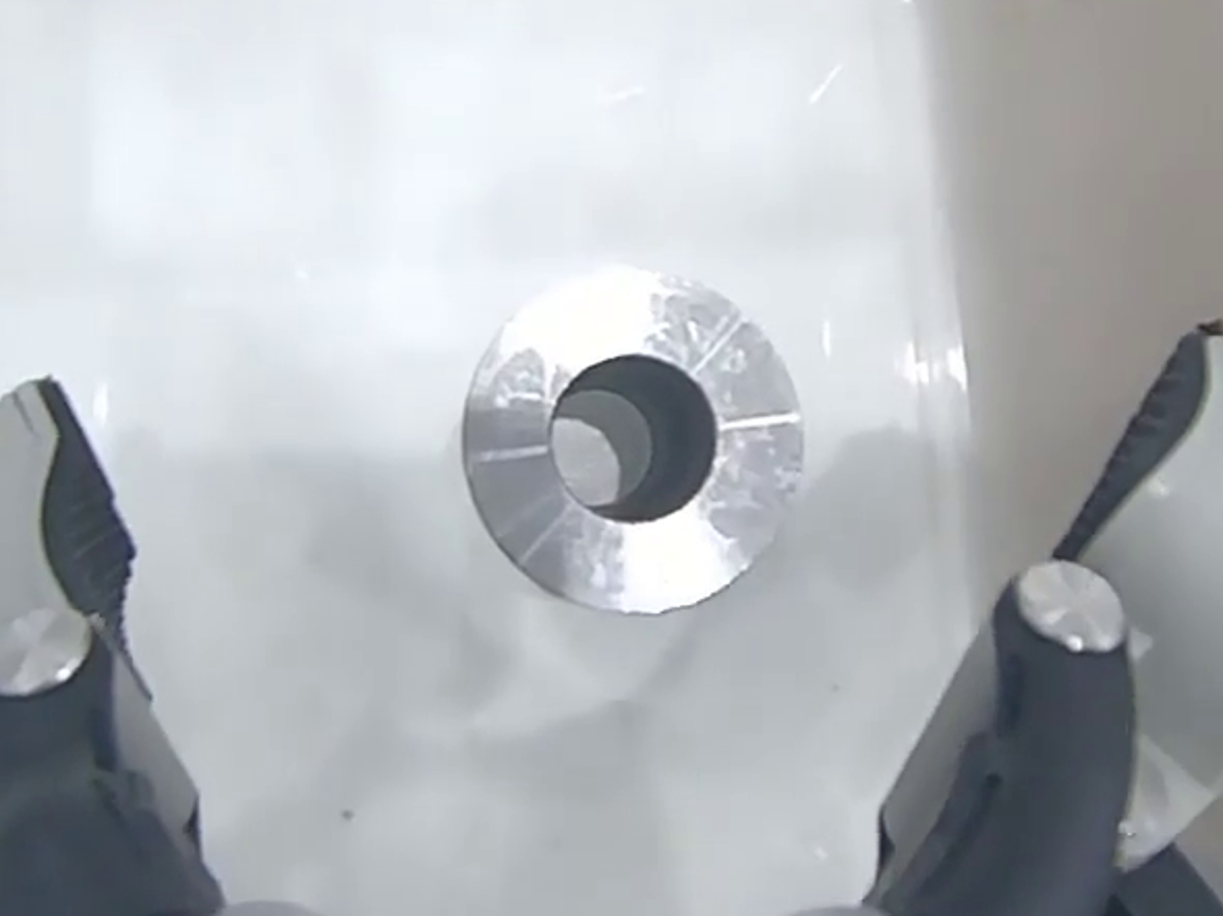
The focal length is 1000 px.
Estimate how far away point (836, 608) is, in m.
0.159
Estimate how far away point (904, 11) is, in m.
0.173
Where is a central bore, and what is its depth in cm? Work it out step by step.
Position in the image: (635, 434)
Endpoints: (619, 521), (646, 358)
Span in pixels = √((646 - 619)² + (521 - 358)²) = 165 px
Actual span ≈ 1.9 cm
Distance = focal length · actual span / span in pixels = 1000 · 1.9 / 165 = 11.5 cm
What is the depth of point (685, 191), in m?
0.167
